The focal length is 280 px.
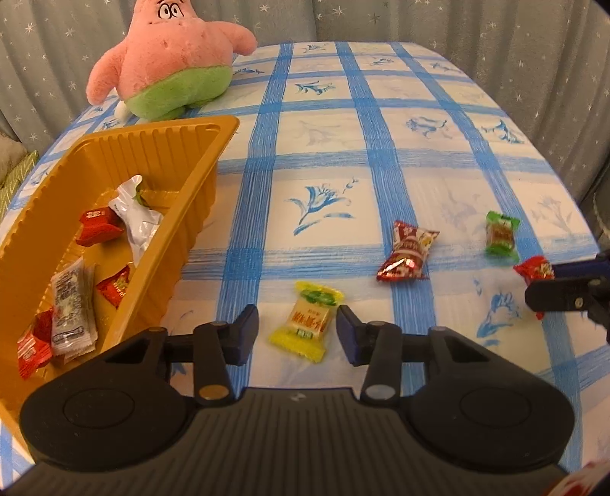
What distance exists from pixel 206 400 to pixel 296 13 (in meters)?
0.645

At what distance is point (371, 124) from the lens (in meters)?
0.282

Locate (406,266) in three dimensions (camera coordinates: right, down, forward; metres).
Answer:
(0.069, 0.016, 0.169)

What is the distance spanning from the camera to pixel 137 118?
371 mm

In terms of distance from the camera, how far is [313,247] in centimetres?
20.2

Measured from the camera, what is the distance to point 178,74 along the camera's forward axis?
0.909 ft

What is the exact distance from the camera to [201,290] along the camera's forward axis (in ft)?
0.621

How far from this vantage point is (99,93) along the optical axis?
0.847ft

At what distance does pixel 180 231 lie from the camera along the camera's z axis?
0.173 m

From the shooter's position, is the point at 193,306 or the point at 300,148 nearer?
the point at 193,306

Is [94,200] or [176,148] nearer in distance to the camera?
[176,148]

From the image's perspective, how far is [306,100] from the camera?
327mm

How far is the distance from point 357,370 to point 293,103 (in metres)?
0.303

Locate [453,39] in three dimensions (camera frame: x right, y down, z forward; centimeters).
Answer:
(39.5, -51.3, 50.0)

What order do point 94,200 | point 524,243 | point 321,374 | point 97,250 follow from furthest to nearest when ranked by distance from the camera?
point 94,200 → point 97,250 → point 524,243 → point 321,374

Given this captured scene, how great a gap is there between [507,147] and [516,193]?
3.07 inches

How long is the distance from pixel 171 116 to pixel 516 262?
16.68 inches

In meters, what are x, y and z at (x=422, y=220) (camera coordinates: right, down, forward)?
(0.097, -0.017, 0.204)

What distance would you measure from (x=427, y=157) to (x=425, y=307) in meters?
0.153

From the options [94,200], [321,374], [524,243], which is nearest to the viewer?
[321,374]

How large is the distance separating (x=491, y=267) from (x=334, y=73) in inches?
14.00

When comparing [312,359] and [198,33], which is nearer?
[312,359]

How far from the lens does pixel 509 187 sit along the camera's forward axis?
215 millimetres
